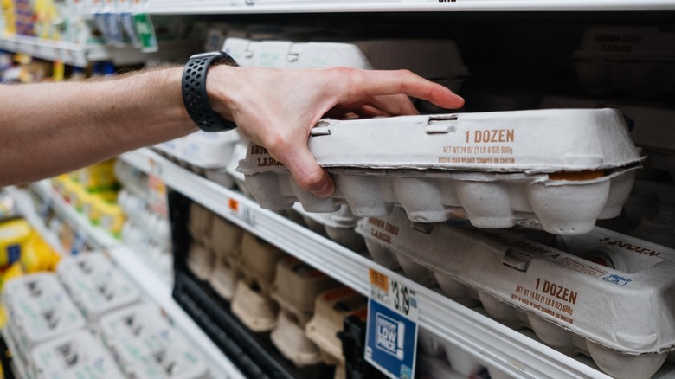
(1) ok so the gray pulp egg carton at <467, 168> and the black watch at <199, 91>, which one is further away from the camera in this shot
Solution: The black watch.
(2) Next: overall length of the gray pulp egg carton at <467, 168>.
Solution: ~10.3 inches.
